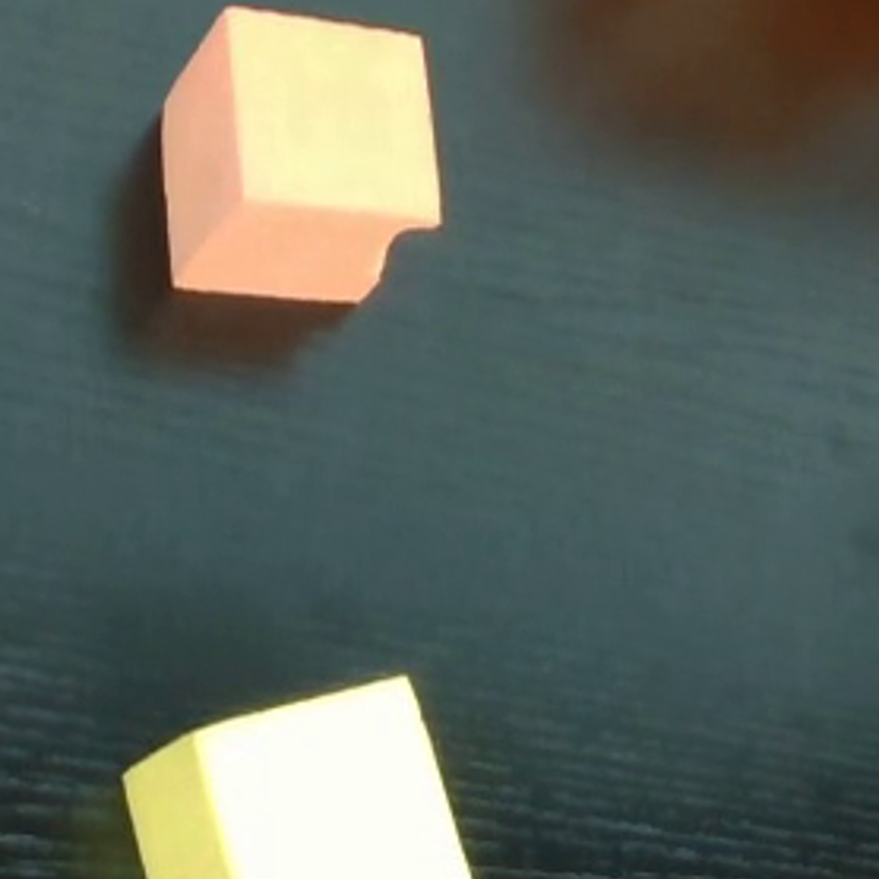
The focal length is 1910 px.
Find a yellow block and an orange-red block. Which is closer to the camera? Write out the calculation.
Yellow block: pixel (298, 836), depth ≈ 28.2 cm
Orange-red block: pixel (298, 153), depth ≈ 32.2 cm
Depths: 28.2 < 32.2
Closer: yellow block
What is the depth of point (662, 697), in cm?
36.0
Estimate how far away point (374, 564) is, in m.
0.343
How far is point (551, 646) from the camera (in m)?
0.353
